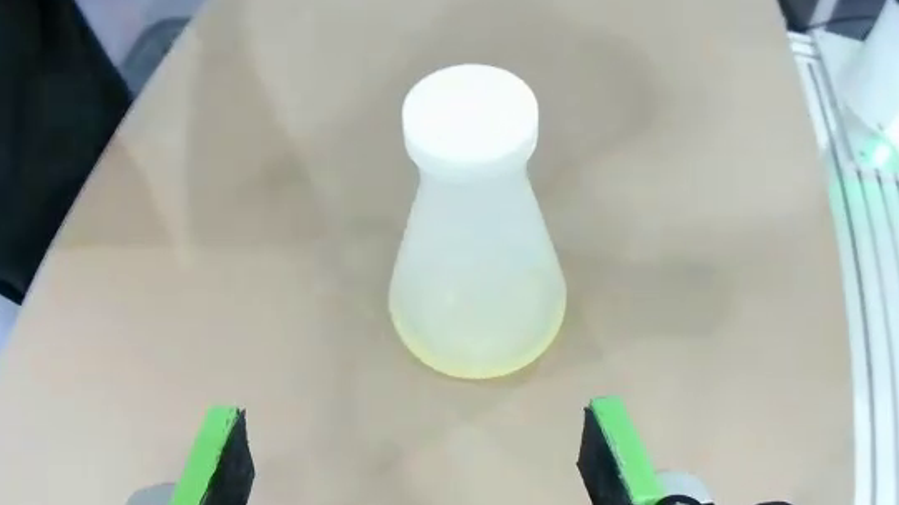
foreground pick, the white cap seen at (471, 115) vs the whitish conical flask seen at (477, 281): white cap
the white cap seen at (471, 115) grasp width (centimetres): 4.9
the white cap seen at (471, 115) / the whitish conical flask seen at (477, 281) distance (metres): 0.081
